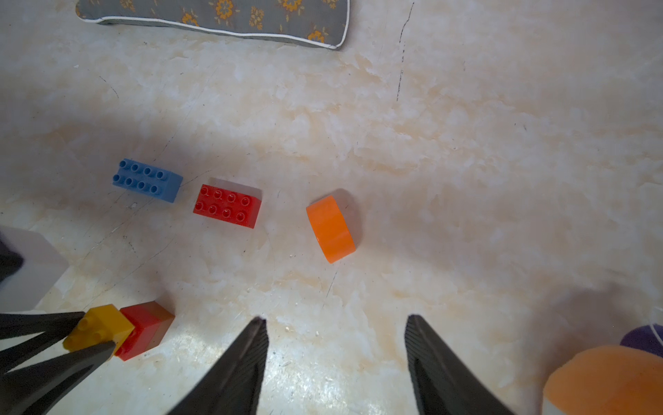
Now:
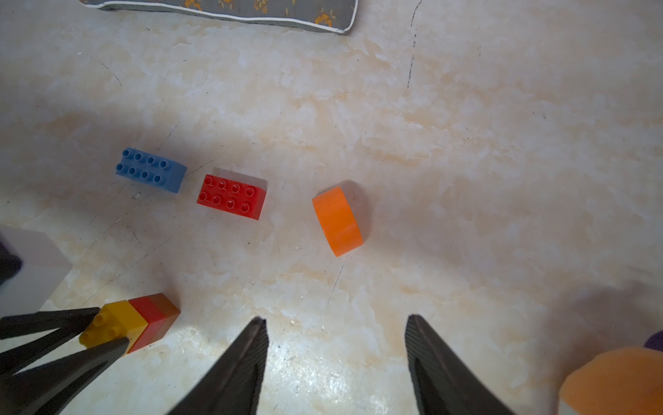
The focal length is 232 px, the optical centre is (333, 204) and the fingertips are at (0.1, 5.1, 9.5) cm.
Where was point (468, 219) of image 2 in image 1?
[455, 225]
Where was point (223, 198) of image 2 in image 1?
[219, 207]
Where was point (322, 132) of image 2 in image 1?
[315, 142]
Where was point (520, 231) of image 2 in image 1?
[504, 236]
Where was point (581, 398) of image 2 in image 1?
[562, 395]
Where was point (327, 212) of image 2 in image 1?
[320, 220]
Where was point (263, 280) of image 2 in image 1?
[259, 287]
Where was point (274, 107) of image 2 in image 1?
[268, 119]
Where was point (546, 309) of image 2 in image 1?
[530, 311]
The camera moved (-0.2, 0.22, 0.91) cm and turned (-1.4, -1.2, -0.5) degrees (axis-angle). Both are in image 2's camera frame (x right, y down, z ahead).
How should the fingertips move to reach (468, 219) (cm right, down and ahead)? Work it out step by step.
Same point in image 1: (455, 225)
Lens distortion: small
With the camera's turn undone = (455, 225) rotated by (1.4, 1.2, 0.5) degrees = (461, 221)
Parallax in x = 461 - 468 = -7 px, too small to triangulate
Depth by eye ~ 24.9 cm
Right of the camera = (x - centre x) * depth / focal length = (468 - 333) * 24.9 / 232 = 14.5 cm
Down from the camera = (y - centre y) * depth / focal length = (219 - 204) * 24.9 / 232 = 1.6 cm
Offset = (right, down, depth) - fingertips = (14.5, 1.6, 24.9) - (0.1, 5.1, 9.5) = (14.4, -3.5, 15.4) cm
Between the fingers? no
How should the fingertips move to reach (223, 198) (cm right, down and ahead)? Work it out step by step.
Same point in image 1: (219, 207)
Lens distortion: small
With the camera's turn undone = (219, 207) rotated by (1.4, 1.2, 0.5) degrees = (225, 200)
Parallax in x = 225 - 223 = 2 px, too small to triangulate
Depth by eye ~ 25.1 cm
Right of the camera = (x - centre x) * depth / focal length = (223 - 333) * 25.1 / 232 = -11.9 cm
Down from the camera = (y - centre y) * depth / focal length = (198 - 204) * 25.1 / 232 = -0.6 cm
Offset = (right, down, depth) - fingertips = (-11.9, -0.6, 25.1) - (0.1, 5.1, 9.5) = (-12.0, -5.7, 15.6) cm
Between the fingers? no
